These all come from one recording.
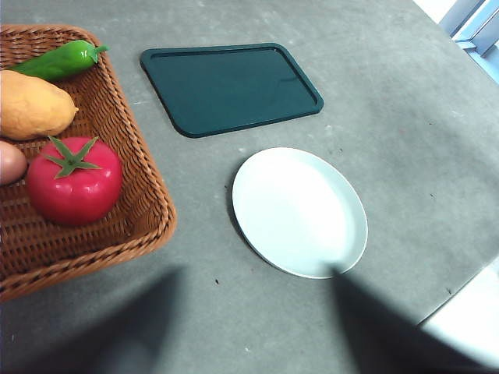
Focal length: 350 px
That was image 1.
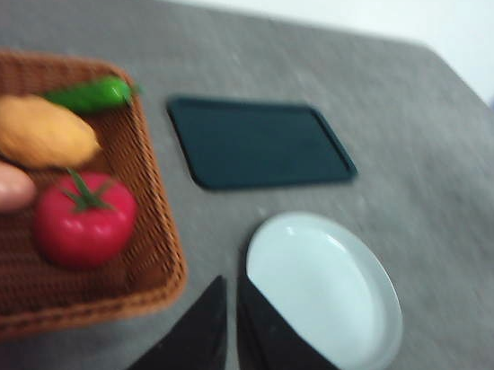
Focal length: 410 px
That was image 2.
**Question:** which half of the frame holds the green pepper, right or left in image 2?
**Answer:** Left.

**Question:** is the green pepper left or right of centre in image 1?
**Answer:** Left.

